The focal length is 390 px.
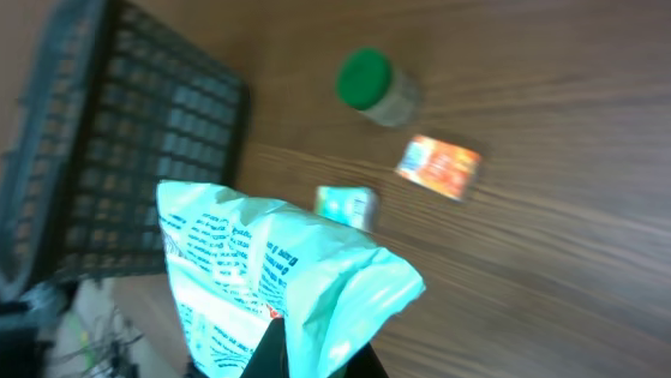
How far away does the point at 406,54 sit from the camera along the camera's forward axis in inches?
19.74

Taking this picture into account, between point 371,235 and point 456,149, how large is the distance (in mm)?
146

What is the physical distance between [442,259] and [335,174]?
189 mm

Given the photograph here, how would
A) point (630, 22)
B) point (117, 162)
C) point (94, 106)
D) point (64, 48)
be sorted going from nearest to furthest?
point (630, 22) → point (94, 106) → point (117, 162) → point (64, 48)

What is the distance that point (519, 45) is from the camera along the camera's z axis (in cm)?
41.3

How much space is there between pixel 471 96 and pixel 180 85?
39.5 cm

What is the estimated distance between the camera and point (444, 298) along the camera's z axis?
0.404 meters

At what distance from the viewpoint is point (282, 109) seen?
63.3cm

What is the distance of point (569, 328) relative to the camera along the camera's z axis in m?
0.332

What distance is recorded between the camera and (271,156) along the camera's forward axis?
24.55 inches

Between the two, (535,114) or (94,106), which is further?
(94,106)

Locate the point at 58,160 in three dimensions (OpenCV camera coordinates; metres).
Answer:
(-0.316, -0.033, 0.430)

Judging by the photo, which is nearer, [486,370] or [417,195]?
[486,370]

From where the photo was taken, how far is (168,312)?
0.721 meters

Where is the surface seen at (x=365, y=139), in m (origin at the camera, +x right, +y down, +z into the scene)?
(0.039, -0.064, 0.513)

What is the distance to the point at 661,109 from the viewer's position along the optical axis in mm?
327

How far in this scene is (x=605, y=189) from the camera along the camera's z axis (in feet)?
1.112

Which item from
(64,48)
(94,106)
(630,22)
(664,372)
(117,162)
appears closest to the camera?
(664,372)

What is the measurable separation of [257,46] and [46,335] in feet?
11.847

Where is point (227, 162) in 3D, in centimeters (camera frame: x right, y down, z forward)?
(-18.0, -4.4, 64.5)

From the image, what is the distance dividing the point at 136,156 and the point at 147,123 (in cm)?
4.8

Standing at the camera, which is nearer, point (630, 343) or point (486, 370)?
point (630, 343)

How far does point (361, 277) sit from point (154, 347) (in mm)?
794
